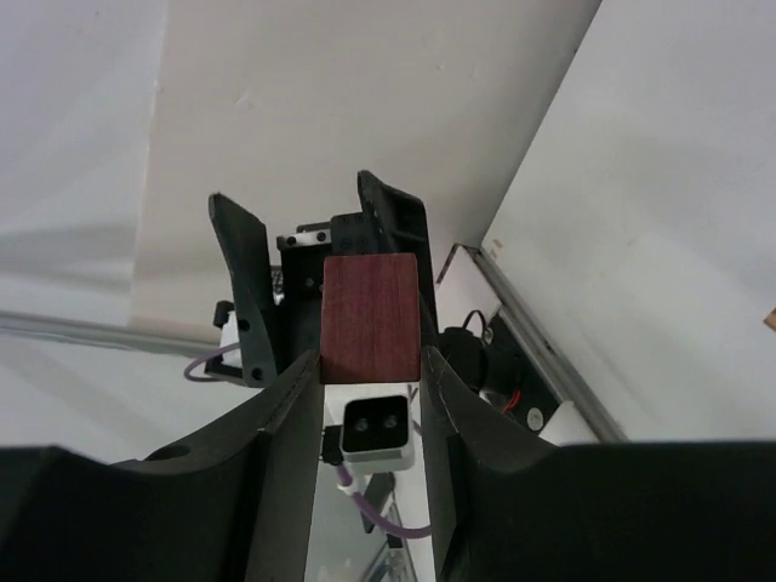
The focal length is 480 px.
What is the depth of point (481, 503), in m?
0.053
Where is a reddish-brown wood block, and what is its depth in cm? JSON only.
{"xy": [370, 312], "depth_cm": 14.7}
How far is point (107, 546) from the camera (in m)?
0.043
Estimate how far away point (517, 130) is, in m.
0.821
